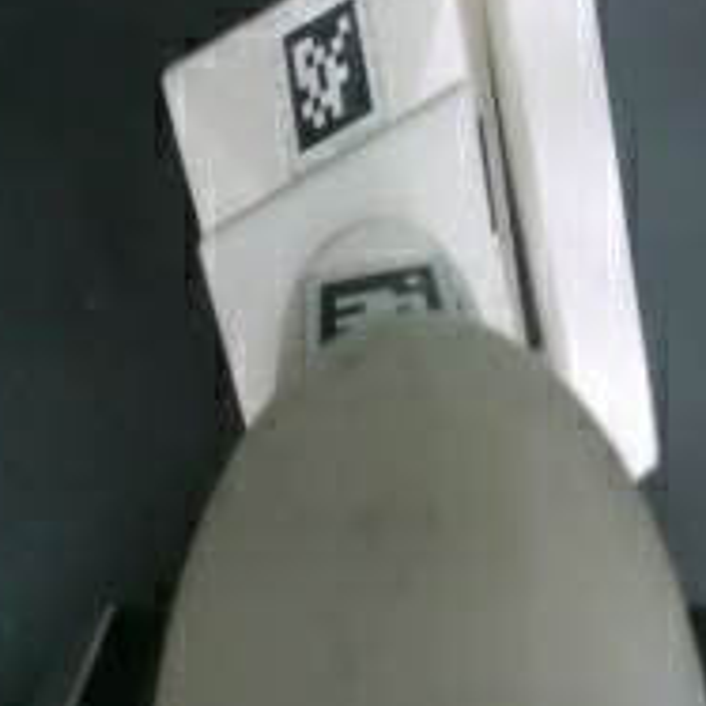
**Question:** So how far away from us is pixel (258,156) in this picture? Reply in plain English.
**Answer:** The depth is 162 millimetres.

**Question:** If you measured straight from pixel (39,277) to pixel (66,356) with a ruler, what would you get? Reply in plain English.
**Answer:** About 16 millimetres apart.

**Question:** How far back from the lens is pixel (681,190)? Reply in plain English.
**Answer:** It's roughly 188 millimetres from the lens.

